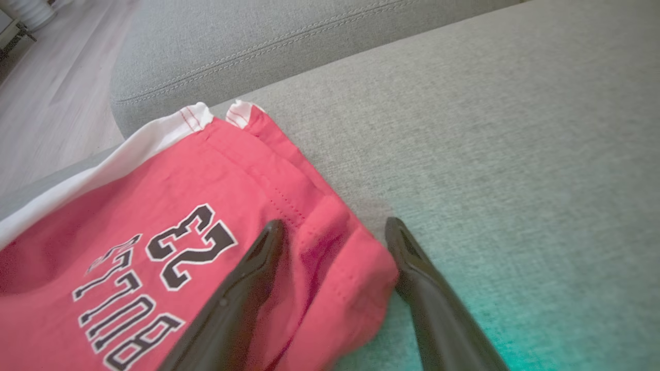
Prompt: distance from camera to the spot at pixel (89, 34) (m)?
Response: About 1.43 metres.

Prompt: depth check: the spot at pixel (273, 45) beyond the spot at pixel (52, 52)?
Response: No.

Prompt: What depth does the camera see the spot at pixel (87, 14) at (m)?
Response: About 1.64 metres.

Prompt: Depth to the spot at pixel (125, 17), please. Give it in m.
Response: About 1.38 metres.

Prompt: The spot at pixel (213, 88) is how far from the camera (m)?
Response: About 0.26 metres.

Prompt: How far from the camera would you say the spot at pixel (103, 30) is (m)?
Response: About 1.39 metres.

